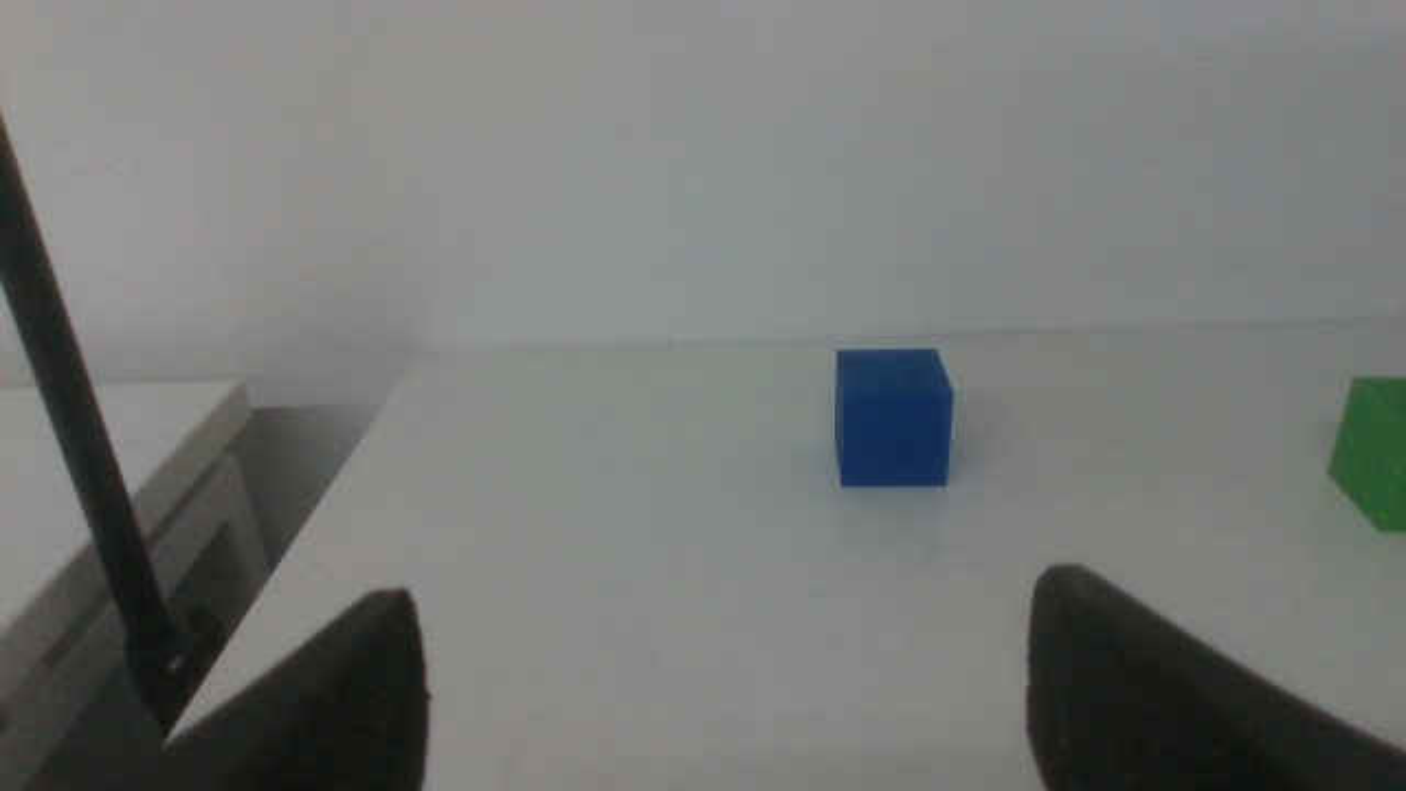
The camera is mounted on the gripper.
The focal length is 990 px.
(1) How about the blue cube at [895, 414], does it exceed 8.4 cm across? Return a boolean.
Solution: false
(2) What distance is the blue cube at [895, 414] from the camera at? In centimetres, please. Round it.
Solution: 46 cm
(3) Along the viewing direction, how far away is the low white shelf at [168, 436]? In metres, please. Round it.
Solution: 0.58 m
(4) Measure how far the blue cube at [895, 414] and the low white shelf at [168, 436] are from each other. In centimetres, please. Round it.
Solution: 42 cm
